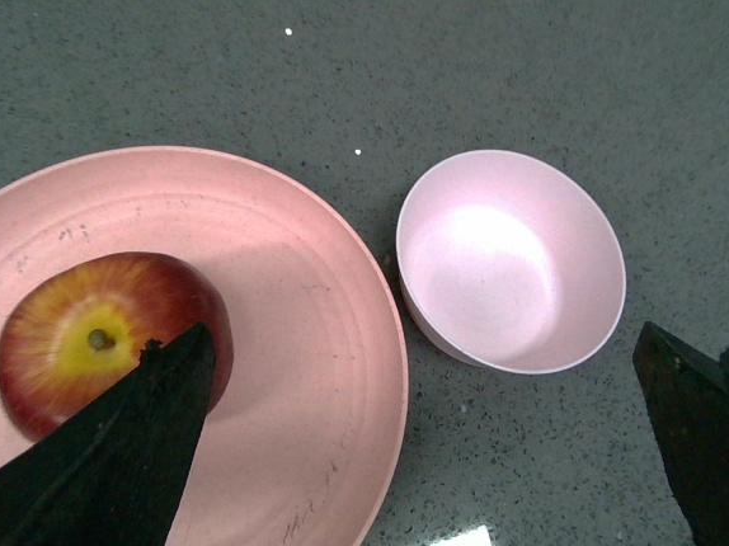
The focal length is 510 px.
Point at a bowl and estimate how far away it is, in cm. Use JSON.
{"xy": [509, 253], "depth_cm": 29.8}
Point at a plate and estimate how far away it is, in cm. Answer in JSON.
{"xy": [301, 441], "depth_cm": 23.2}
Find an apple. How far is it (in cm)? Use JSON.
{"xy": [75, 335], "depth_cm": 16.6}
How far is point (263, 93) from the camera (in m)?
0.324
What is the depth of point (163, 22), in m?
0.335
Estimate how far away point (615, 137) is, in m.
0.368
